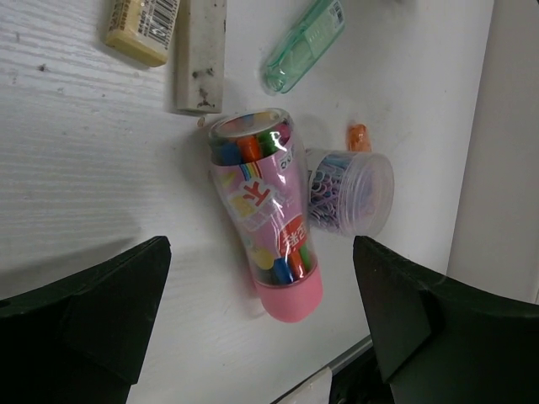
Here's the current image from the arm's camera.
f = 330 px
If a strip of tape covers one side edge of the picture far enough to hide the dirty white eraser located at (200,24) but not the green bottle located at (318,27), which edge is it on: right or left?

Left.

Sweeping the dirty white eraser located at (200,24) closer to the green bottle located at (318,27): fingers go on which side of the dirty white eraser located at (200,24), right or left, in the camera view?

Left.

